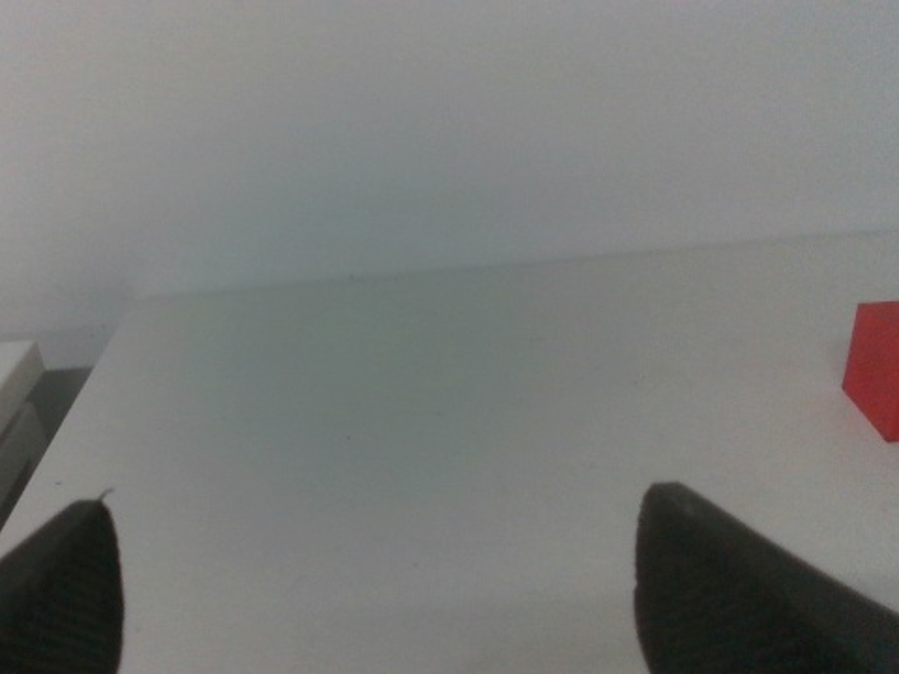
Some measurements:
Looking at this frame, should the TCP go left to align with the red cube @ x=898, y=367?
No
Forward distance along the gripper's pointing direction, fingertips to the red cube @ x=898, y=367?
26.0 cm.
